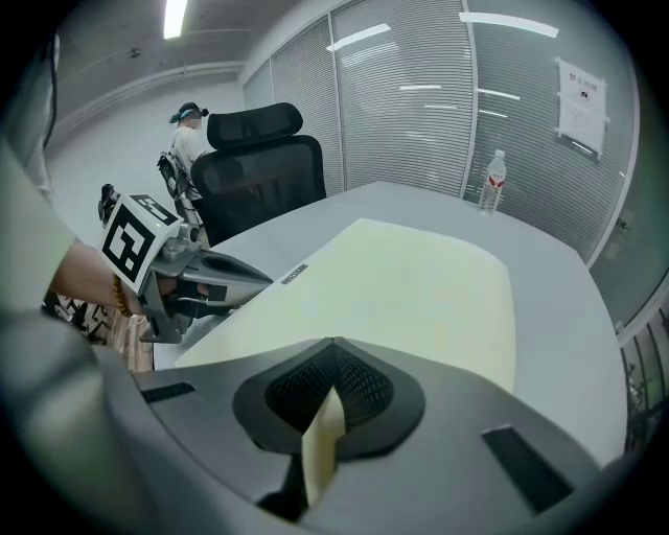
distance camera to the black office chair at (261, 168) (millimetres): 486
the surface at (338, 326) camera distance (millimetres): 138
the surface at (291, 146) to the surface at (190, 232) depth separation (millimetres): 379
